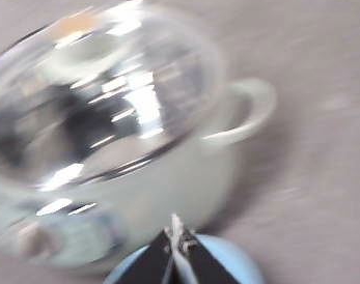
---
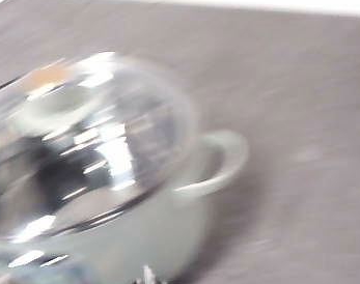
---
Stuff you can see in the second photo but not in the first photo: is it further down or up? up
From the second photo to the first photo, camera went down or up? down
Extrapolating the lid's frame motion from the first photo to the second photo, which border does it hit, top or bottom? bottom
